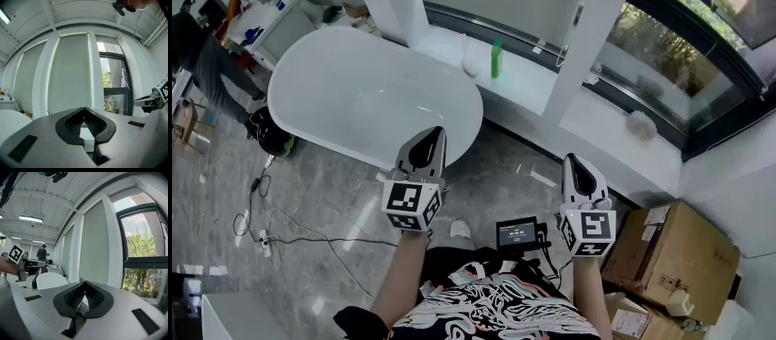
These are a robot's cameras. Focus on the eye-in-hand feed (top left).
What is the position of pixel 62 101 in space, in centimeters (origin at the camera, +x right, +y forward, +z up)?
(-35.7, 76.1, -29.8)

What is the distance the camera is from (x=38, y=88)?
632mm

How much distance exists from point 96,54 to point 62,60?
2.133 feet

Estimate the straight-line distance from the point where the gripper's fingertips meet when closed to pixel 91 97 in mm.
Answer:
671

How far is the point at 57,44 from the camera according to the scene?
97.9 cm

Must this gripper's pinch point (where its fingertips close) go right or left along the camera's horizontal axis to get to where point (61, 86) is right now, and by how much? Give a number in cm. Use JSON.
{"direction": "left", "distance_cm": 38.4}

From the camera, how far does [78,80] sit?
2.632ft

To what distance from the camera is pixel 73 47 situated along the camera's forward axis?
935 millimetres

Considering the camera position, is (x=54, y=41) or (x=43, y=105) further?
(x=54, y=41)

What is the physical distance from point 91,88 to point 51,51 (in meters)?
1.13

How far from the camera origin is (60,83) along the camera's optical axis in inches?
31.82

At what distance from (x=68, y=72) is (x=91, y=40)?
2.525ft

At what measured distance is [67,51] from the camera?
919mm

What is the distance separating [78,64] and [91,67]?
0.23 m

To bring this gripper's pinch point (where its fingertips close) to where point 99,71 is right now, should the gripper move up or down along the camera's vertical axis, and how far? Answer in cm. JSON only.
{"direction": "up", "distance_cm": 22.6}

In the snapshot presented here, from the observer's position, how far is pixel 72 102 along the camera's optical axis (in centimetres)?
75.5

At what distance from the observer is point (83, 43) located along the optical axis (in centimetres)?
94.6

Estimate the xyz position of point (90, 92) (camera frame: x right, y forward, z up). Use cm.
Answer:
(10.5, 76.4, -14.2)

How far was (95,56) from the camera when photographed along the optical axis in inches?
27.47

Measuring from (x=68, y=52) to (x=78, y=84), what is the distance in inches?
28.04

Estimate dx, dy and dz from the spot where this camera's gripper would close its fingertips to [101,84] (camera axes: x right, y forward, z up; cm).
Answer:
(21.6, 50.2, 4.2)

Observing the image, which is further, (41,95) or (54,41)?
(54,41)

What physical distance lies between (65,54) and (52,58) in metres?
0.30

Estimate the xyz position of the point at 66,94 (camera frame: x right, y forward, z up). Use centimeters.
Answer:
(-29.3, 77.6, -17.5)
